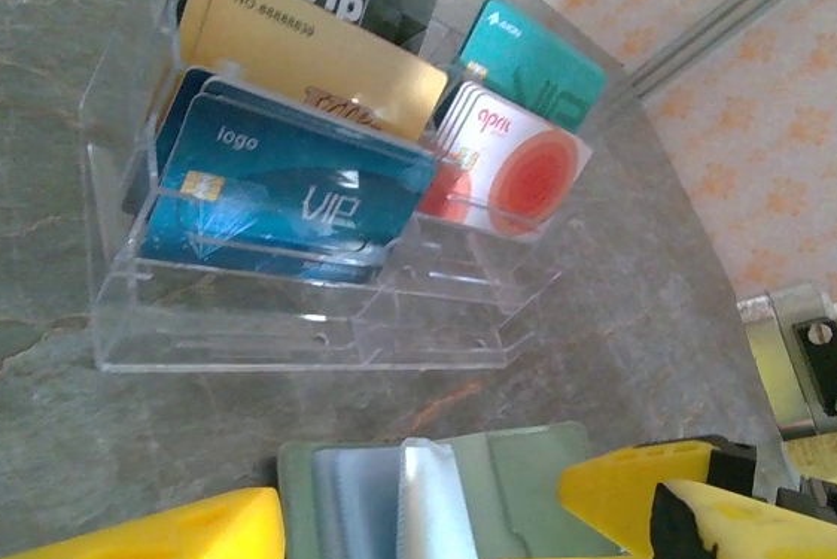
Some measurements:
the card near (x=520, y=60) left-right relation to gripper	right
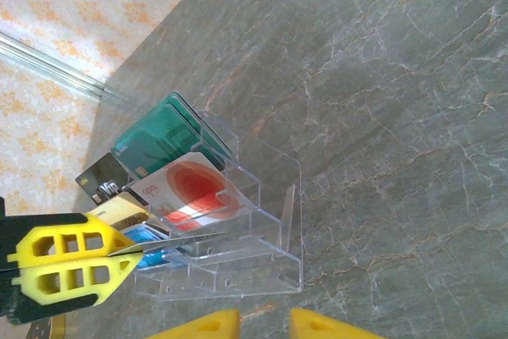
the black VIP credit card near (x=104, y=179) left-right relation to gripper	left
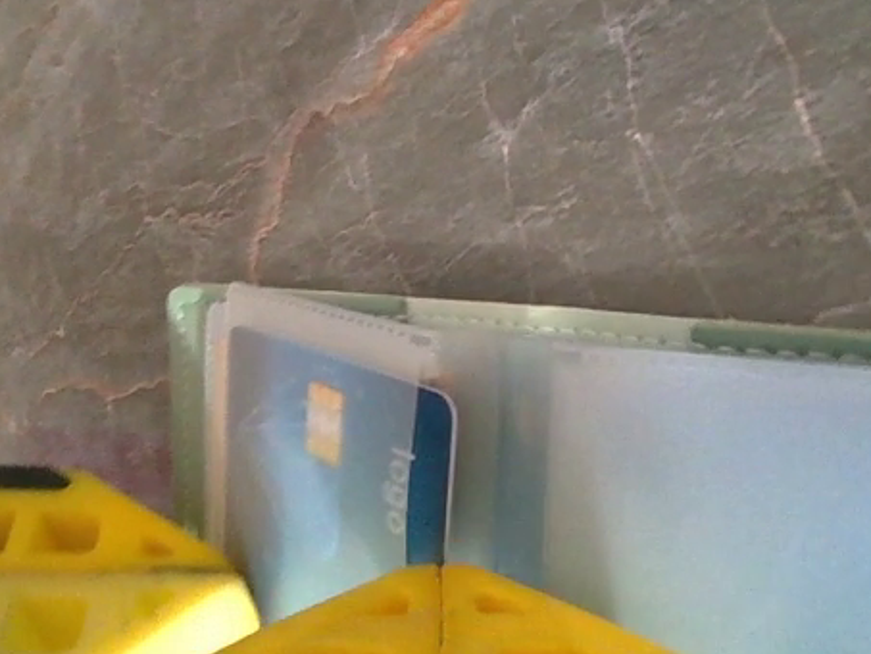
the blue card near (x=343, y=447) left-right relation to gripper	left
